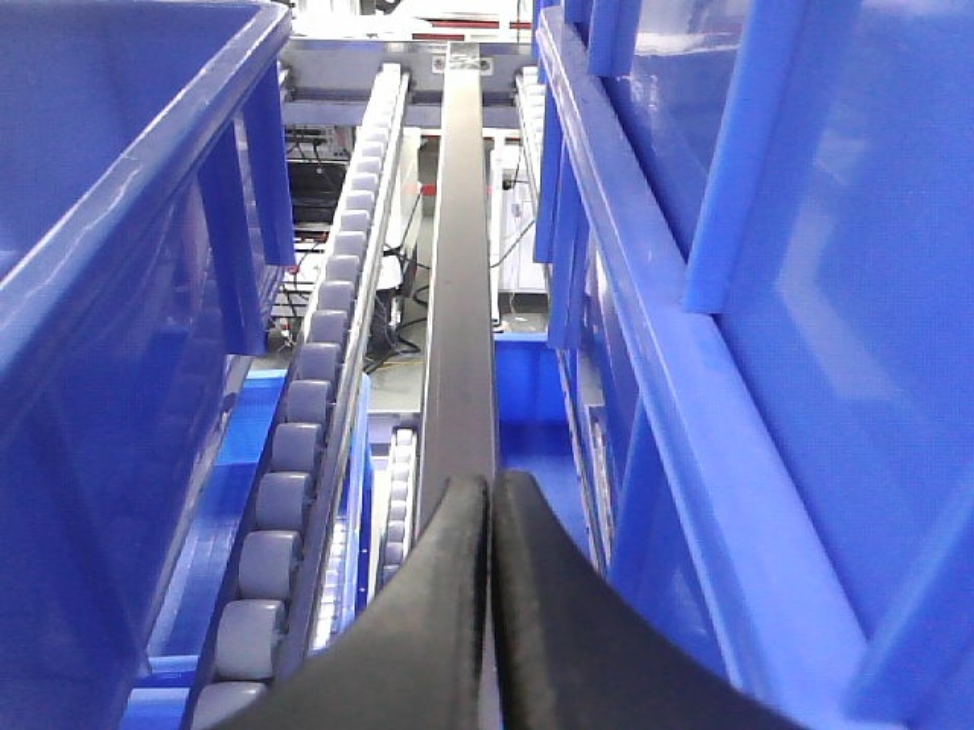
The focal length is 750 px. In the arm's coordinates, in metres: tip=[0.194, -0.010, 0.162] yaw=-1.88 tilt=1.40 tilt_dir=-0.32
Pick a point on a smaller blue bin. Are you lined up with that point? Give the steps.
Smaller blue bin: at (146, 239)
Going straight down, the gripper lands at: (486, 527)
Offset right in the image ≈ -0.107 m
Offset up in the image ≈ 0.141 m
Image right, in the arm's axes = (cos(yaw), sin(yaw)) = (cos(-1.88), sin(-1.88)) = (-0.304, -0.953)
Image up, in the arm's axes = (-sin(yaw), cos(yaw)) = (0.953, -0.304)
Move = offset right × image right + offset up × image up = -0.107 × (-0.304, -0.953) + 0.141 × (0.953, -0.304) = (0.167, 0.059) m
New position = tip + move = (0.194, -0.010) + (0.167, 0.059) = (0.361, 0.049) m
Length of the move = √(0.167² + 0.059²) = 0.177 m
Lined up (within 0.02 m)? 0.177 ≥ 0.02, so no
